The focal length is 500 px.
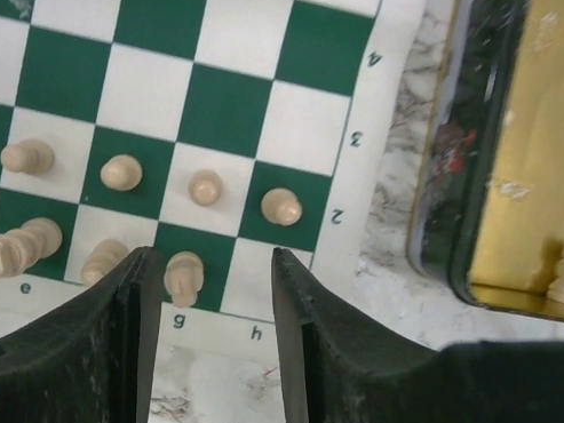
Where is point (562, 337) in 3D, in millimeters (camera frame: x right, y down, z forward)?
(139, 63, 264)

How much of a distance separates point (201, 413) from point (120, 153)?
0.131 meters

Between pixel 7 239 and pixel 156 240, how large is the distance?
6.8cm

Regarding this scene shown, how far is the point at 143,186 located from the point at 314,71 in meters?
0.094

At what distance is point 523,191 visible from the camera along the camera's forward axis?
247 mm

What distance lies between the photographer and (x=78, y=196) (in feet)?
0.716

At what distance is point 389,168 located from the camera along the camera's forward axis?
23.9 centimetres

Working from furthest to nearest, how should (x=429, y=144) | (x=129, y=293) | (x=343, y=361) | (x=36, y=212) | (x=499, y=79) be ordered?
(x=429, y=144), (x=36, y=212), (x=499, y=79), (x=129, y=293), (x=343, y=361)

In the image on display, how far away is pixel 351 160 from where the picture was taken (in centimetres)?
23.4

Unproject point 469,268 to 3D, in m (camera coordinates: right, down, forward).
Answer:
(0.069, 0.021, 0.192)

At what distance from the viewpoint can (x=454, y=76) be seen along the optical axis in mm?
225

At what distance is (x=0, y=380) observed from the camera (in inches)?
1.79

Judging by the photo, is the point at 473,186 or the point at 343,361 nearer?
the point at 343,361

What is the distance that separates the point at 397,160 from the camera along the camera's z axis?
23.9 cm

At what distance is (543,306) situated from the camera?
0.732 ft

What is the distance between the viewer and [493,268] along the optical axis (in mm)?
250

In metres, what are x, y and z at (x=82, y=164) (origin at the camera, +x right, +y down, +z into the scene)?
(-0.090, -0.021, 0.217)

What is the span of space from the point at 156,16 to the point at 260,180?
3.41 inches

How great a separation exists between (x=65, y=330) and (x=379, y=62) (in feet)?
0.626

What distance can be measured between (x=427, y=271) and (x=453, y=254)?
30 millimetres

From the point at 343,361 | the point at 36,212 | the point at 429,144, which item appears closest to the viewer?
the point at 343,361

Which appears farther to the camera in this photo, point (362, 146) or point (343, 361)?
point (362, 146)

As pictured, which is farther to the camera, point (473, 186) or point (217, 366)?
point (217, 366)
